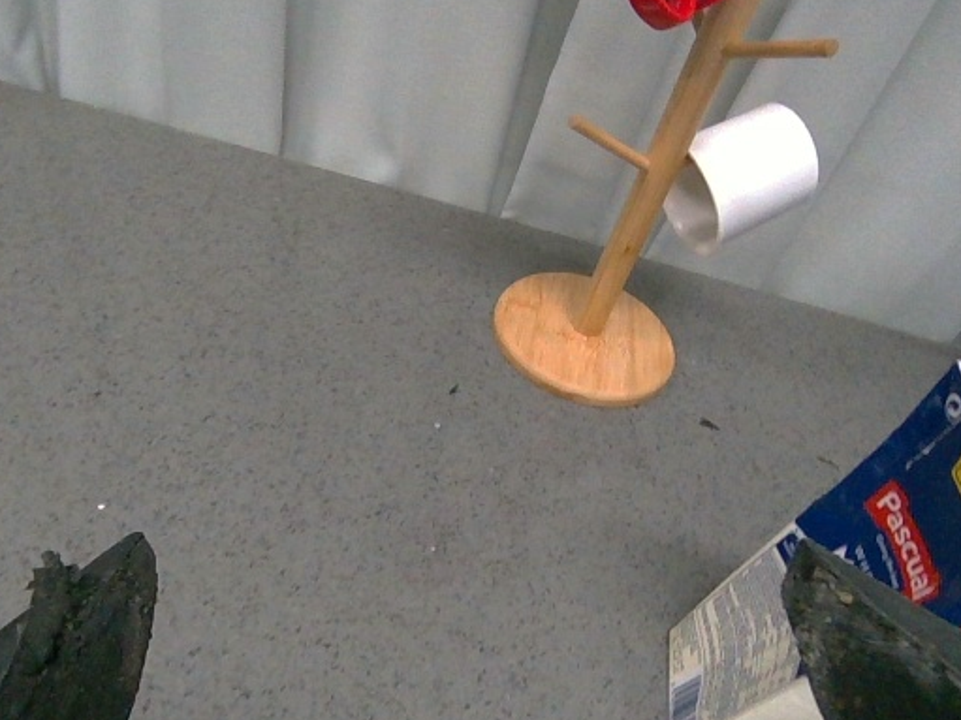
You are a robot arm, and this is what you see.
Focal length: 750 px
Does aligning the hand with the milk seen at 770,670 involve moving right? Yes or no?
yes
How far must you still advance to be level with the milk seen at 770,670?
5.0 in
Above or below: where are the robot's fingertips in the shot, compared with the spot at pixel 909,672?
above
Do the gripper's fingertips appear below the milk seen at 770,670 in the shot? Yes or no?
no
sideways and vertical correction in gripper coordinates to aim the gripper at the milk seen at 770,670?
right: 5.4 in; down: 6.4 in
